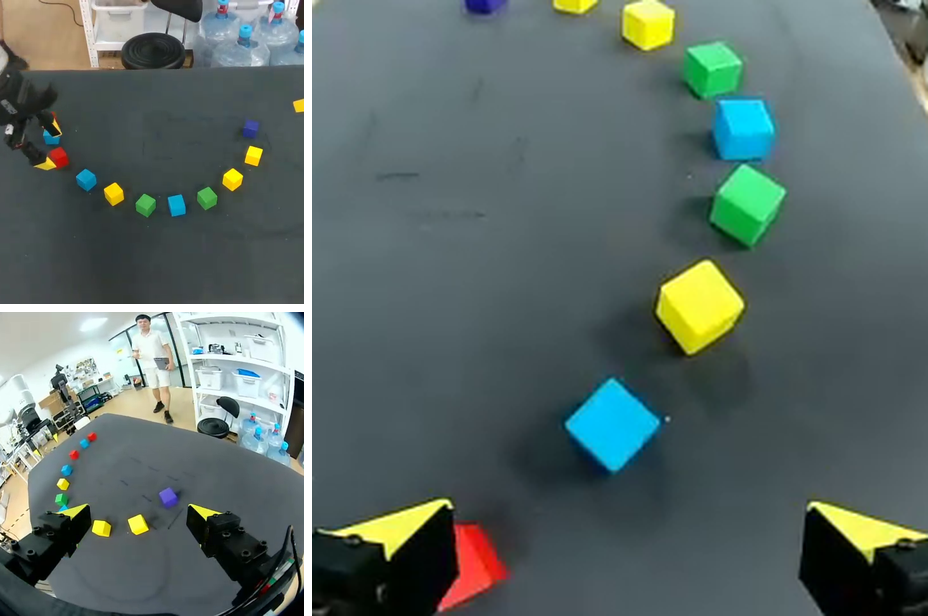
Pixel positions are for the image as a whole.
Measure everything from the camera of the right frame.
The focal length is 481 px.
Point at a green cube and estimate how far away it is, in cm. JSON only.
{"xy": [746, 204], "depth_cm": 25.0}
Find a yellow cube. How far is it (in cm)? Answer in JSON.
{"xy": [698, 309], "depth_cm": 22.6}
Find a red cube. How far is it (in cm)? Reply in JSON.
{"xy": [472, 564], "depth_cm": 18.1}
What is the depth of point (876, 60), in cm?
36.0
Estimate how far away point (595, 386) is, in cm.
24.2
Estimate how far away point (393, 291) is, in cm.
25.9
